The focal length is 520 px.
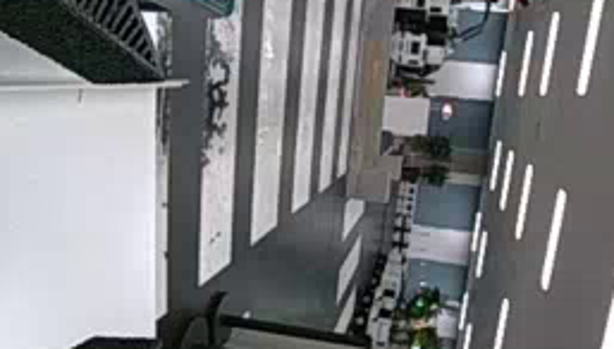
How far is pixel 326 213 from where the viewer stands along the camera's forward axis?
5.678 meters

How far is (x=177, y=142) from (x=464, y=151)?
10300 mm

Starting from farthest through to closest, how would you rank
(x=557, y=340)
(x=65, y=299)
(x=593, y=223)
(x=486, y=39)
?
(x=486, y=39) > (x=557, y=340) > (x=593, y=223) > (x=65, y=299)

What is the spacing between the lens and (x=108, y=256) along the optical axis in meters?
0.600

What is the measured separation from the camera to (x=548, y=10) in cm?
851.0

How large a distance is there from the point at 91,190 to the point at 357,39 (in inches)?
232.51

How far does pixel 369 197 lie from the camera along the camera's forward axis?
681.3 cm

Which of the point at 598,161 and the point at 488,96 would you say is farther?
the point at 488,96

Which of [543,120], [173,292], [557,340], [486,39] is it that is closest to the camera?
[173,292]

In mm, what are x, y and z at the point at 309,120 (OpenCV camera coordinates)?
(31, -446, 4417)

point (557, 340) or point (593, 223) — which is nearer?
point (593, 223)

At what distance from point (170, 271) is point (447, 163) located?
402.38 inches

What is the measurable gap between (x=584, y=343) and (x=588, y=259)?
0.798m

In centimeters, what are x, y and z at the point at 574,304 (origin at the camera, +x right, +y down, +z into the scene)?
(269.7, 131.1, 494.5)

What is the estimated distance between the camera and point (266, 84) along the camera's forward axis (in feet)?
10.849

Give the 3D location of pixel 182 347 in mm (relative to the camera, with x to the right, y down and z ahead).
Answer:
(-592, 835, 2482)

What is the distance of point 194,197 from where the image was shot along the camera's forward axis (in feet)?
8.201

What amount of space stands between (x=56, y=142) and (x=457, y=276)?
39.886ft

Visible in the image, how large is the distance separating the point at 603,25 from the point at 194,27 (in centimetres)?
485.4

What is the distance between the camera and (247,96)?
3.006m

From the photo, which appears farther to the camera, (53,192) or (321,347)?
(321,347)

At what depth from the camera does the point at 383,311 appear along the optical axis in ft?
32.057

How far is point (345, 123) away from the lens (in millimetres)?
6078
